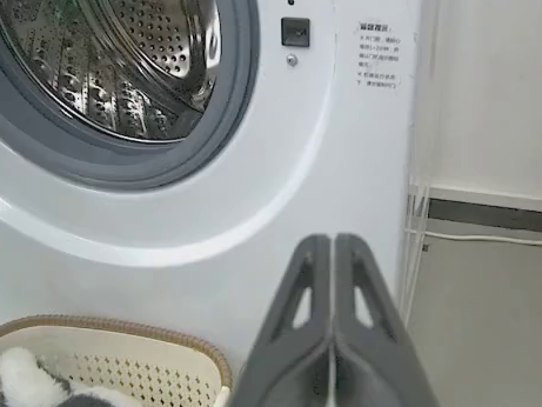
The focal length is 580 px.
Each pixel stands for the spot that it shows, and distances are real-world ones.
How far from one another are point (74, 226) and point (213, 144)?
0.206m

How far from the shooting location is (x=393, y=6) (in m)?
0.397

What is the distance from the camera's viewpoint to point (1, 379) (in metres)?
0.628

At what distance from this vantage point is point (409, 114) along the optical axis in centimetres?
43.1

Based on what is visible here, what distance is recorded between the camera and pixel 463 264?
38.41 inches

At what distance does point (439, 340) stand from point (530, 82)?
437 mm

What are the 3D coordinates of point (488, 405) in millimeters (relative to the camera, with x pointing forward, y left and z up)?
(716, -279, -258)

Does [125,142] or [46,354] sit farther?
[46,354]

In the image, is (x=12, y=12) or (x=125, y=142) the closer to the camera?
(x=125, y=142)

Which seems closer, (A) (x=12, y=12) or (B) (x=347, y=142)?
(B) (x=347, y=142)

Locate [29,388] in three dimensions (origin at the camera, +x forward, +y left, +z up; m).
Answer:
(0.612, 0.247, -0.191)

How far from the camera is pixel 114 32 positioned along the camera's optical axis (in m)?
0.845

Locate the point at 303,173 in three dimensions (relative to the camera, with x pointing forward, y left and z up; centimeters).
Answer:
(49.1, -2.8, 2.6)

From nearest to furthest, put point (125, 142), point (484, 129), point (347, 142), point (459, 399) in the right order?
1. point (347, 142)
2. point (125, 142)
3. point (459, 399)
4. point (484, 129)

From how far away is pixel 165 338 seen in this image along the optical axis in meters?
0.638

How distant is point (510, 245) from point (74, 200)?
74.6cm

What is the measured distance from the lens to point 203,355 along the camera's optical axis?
62.0 centimetres

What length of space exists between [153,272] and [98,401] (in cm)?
14.3

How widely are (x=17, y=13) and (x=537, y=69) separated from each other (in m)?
0.737

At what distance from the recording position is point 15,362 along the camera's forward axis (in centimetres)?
63.2

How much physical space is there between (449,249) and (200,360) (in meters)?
0.556

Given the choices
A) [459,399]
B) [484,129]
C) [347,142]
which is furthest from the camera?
[484,129]

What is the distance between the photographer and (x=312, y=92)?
46.9 centimetres
